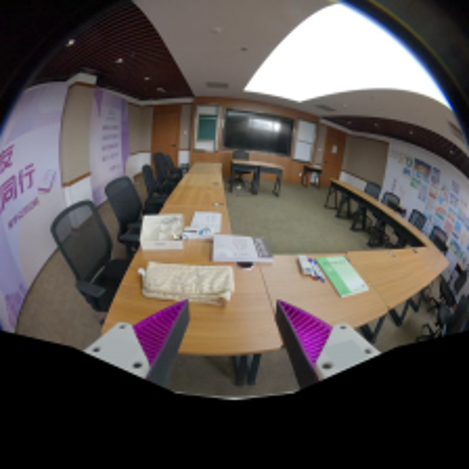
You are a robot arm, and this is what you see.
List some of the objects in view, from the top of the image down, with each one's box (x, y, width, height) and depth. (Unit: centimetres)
- wooden door: [151, 105, 29, 63]; 471.7 cm
- black television screen: [224, 109, 69, 48]; 519.6 cm
- green chalkboard: [197, 115, 21, 25]; 492.7 cm
- whiteboard: [297, 119, 19, 25]; 525.3 cm
- wooden door: [320, 128, 25, 58]; 551.7 cm
- whiteboard: [293, 140, 19, 23]; 561.3 cm
- black mesh office chair: [232, 149, 23, 37]; 477.1 cm
- black mesh office chair: [153, 153, 27, 42]; 261.8 cm
- black mesh office chair: [163, 153, 21, 27]; 310.3 cm
- black mesh office chair: [142, 163, 26, 42]; 214.8 cm
- black mesh office chair: [105, 176, 58, 82]; 143.6 cm
- black mesh office chair: [350, 182, 31, 48]; 353.2 cm
- black mesh office chair: [366, 193, 34, 54]; 273.9 cm
- black mesh office chair: [50, 201, 80, 111]; 83.7 cm
- white box: [140, 214, 44, 37]; 89.0 cm
- white book: [211, 234, 61, 28]; 87.5 cm
- green book: [316, 255, 52, 42]; 82.5 cm

